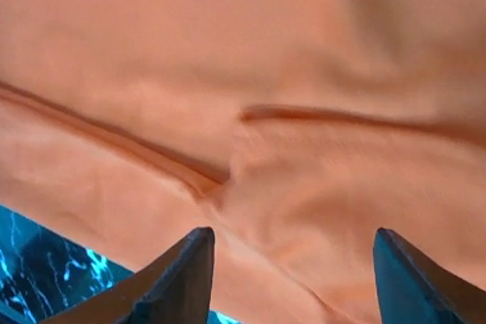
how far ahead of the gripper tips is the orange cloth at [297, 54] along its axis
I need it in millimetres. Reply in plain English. To be level with the orange cloth at [297, 54], the gripper must still advance 79 mm.
